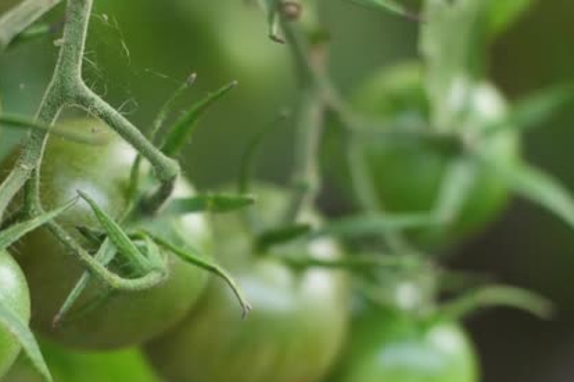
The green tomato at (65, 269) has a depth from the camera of 24 cm.
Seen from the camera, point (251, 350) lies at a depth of 29 cm.
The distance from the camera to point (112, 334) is 25 cm.
